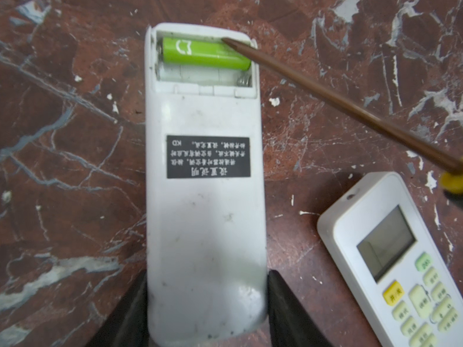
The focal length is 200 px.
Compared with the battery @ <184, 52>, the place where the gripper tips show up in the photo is lower.
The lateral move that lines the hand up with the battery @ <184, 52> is 1 centimeter left.
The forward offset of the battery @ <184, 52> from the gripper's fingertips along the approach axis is 4 centimeters.
